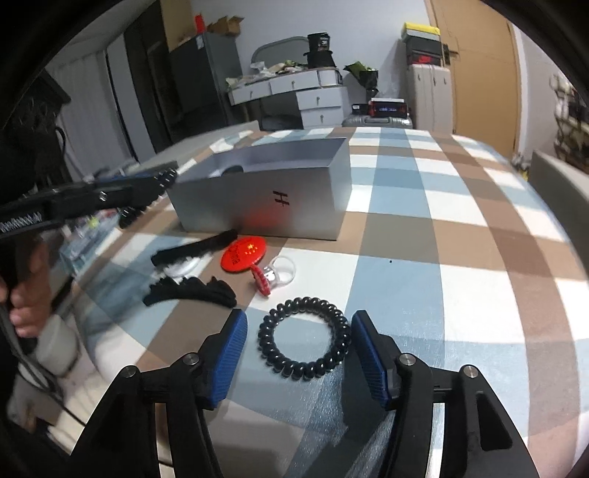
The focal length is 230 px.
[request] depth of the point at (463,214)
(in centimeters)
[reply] approximately 18.7 cm
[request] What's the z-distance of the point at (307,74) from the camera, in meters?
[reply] approximately 1.284 m
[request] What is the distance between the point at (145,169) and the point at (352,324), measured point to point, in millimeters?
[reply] approximately 688 mm
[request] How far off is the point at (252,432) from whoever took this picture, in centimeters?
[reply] approximately 8.7 cm
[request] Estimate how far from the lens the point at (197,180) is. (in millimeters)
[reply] approximately 190 mm
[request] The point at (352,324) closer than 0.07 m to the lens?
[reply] nope
